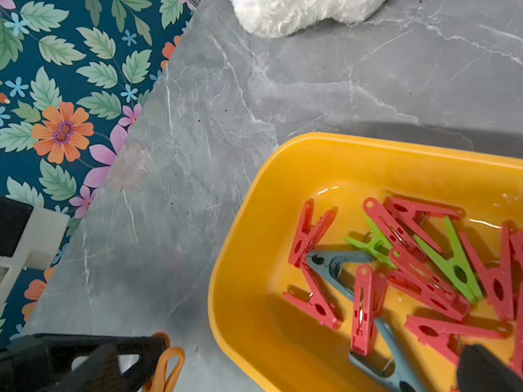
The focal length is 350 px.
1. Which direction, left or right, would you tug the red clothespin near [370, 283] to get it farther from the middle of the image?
Right.
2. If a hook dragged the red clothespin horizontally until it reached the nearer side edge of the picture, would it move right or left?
Right.
